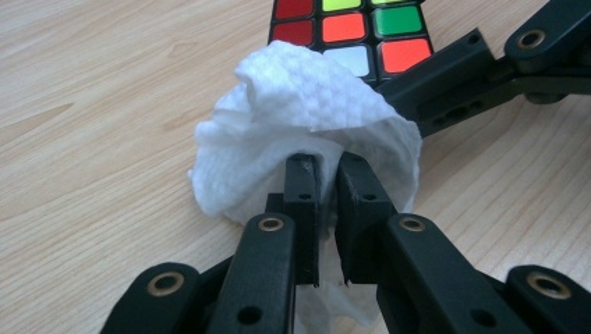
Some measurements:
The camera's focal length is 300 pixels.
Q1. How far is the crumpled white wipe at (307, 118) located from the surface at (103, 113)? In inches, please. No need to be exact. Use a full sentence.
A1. The vector from the crumpled white wipe at (307, 118) to the surface at (103, 113) has a length of 6 inches.

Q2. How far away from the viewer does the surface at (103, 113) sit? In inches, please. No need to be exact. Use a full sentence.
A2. From where the picture was taken, the surface at (103, 113) is about 7 inches away.

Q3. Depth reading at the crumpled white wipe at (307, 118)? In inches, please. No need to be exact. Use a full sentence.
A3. The crumpled white wipe at (307, 118) has a depth from the camera of 3 inches.

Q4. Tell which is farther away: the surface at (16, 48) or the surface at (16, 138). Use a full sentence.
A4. Seen from the camera, of the surface at (16, 48) and the surface at (16, 138) the further one is the surface at (16, 48).

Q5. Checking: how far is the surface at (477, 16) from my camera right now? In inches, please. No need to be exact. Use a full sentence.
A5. The camera sees the surface at (477, 16) at a depth of 8 inches.

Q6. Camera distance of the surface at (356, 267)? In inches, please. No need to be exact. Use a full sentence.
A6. The distance from the camera to the surface at (356, 267) is 3 inches.

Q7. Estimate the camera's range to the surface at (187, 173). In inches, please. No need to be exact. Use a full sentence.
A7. In camera coordinates, the surface at (187, 173) has a depth of 6 inches.

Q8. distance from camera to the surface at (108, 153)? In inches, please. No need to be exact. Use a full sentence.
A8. Measured from the camera, the surface at (108, 153) is 6 inches away.

